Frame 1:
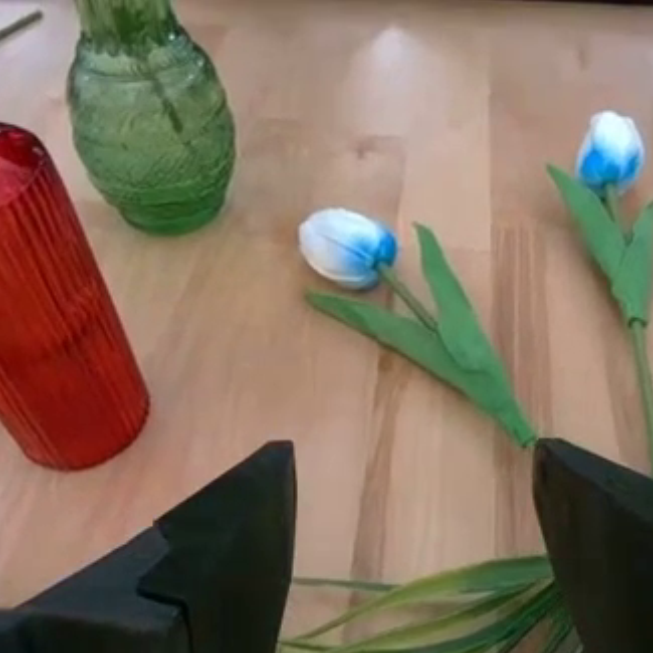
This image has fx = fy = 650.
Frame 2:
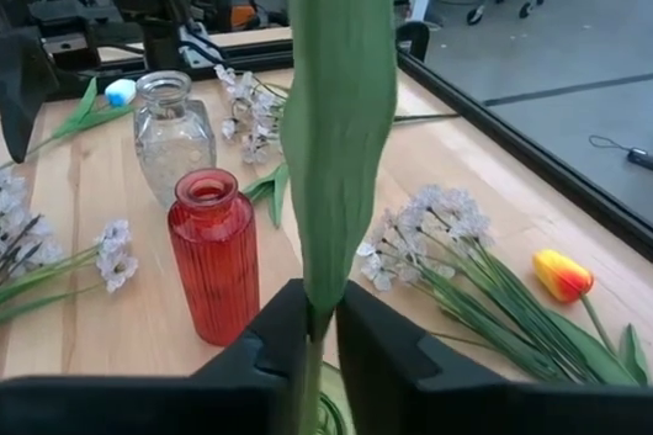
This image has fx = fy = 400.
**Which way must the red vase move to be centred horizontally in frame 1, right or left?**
right

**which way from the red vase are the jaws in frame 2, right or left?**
right

